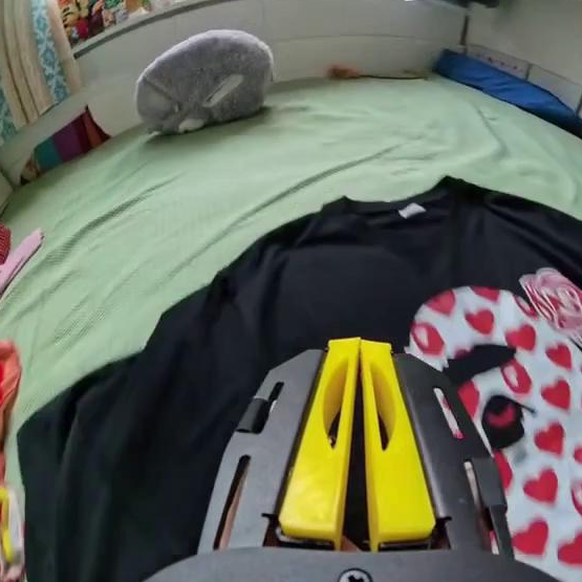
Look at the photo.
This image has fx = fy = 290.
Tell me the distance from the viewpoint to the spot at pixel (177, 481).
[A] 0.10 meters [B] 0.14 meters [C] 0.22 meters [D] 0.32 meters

C

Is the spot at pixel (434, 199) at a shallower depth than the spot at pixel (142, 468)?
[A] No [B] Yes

A

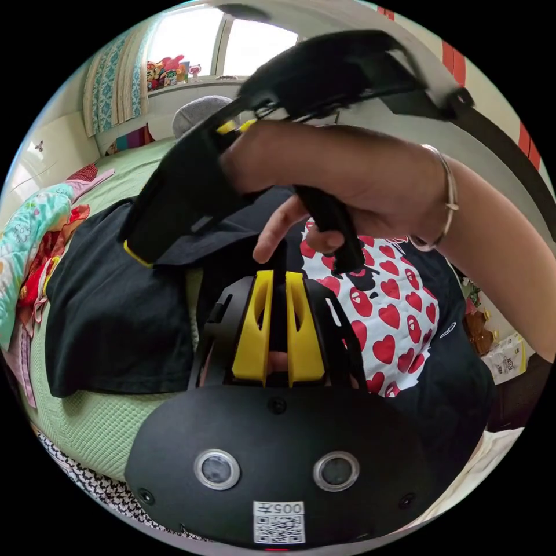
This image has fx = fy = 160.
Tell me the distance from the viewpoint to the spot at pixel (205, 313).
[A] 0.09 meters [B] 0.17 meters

B

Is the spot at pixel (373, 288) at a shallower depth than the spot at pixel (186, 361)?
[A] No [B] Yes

A

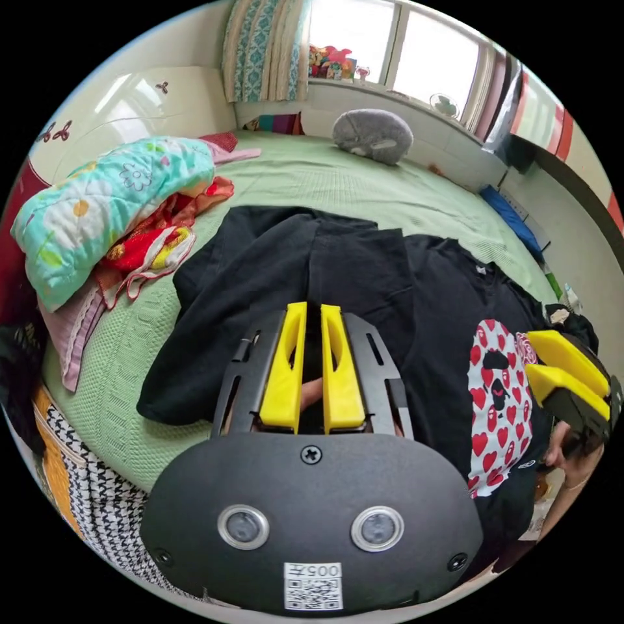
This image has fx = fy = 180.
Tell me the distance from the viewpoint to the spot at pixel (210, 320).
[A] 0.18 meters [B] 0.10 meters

A

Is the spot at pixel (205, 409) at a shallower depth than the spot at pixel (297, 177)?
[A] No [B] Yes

B

